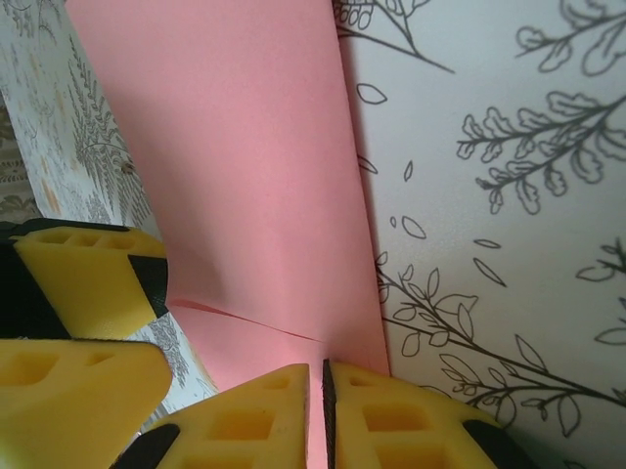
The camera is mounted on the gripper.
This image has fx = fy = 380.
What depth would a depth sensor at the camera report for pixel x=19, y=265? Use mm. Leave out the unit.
134

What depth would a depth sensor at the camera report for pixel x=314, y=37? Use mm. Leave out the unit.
66

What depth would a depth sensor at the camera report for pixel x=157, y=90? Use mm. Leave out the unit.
120

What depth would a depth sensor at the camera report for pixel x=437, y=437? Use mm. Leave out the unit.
59

